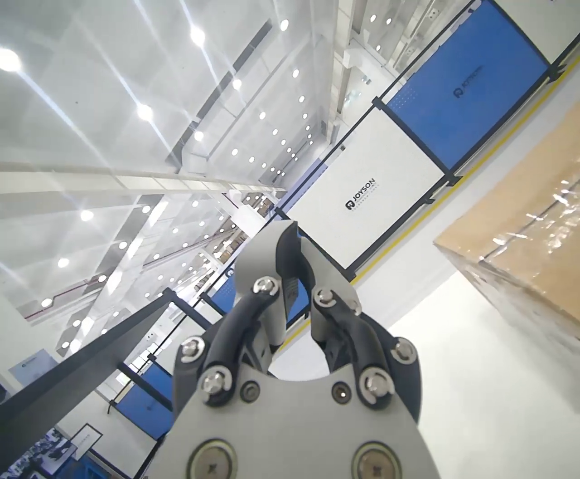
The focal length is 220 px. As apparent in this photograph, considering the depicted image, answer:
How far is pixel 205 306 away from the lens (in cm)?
270.8

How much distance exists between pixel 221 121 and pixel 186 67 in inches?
121.69

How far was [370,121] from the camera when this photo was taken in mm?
2083

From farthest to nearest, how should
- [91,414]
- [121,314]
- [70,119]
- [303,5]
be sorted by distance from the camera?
[121,314] → [303,5] → [70,119] → [91,414]

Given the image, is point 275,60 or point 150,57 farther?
point 275,60

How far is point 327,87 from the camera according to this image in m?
12.436

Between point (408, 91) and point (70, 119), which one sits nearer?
point (408, 91)

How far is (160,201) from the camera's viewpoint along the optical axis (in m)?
10.104

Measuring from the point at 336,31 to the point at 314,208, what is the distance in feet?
41.772

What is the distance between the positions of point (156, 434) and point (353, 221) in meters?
4.559

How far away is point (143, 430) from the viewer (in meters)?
3.303

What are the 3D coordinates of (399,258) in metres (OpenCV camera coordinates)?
(0.942, 0.171, 1.969)

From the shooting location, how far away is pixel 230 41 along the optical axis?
7.596 metres

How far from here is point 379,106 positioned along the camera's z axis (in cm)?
204.2

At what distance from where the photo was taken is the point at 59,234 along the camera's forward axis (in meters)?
7.371

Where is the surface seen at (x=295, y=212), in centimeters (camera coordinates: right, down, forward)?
(-1.1, -29.9, 235.5)

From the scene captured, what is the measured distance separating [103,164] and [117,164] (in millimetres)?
453

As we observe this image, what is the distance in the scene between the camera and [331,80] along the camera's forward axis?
12245 millimetres

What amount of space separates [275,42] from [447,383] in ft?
39.962

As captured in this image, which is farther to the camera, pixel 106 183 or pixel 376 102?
pixel 106 183

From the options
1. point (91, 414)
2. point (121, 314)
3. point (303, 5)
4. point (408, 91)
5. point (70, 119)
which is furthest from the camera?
point (121, 314)

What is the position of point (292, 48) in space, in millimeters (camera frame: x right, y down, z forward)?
(-236, -9013, 9806)

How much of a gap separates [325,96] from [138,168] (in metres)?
10.720
